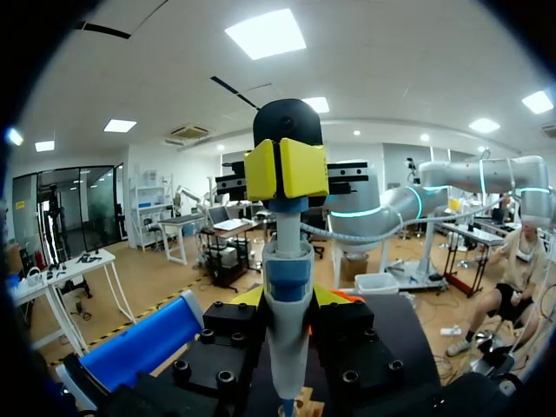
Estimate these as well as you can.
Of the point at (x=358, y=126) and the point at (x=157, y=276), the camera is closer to the point at (x=157, y=276).
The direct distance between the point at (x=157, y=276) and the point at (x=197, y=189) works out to 3.69 metres.
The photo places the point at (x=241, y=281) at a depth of 2.28 metres.
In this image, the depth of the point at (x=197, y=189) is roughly 5.33 metres.
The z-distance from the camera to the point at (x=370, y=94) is 2.11 metres.
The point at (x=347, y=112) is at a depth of 2.97 metres.
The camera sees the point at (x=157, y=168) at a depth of 3.93 metres.
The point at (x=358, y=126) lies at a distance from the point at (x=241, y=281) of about 3.77 metres.
